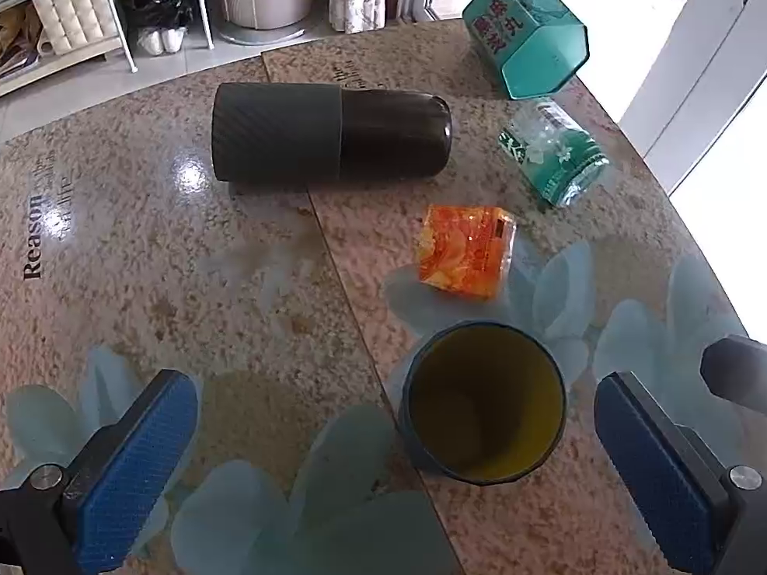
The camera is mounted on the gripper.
1. If you rotated the image a half turn, which side of the cup would the dark flask be on, left or right? Answer in JSON.
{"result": "right"}
2. If the cup tows the dark flask behind it, which way is the pair heading in the image, right or left? Answer in JSON.
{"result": "right"}
3. On which side should I place a label so it sits over the green bottle @ (557,154), right or left? Answer in JSON.
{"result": "right"}
4. Does the green bottle @ (557,154) fall inside the left half of the frame? Answer in JSON.
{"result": "no"}
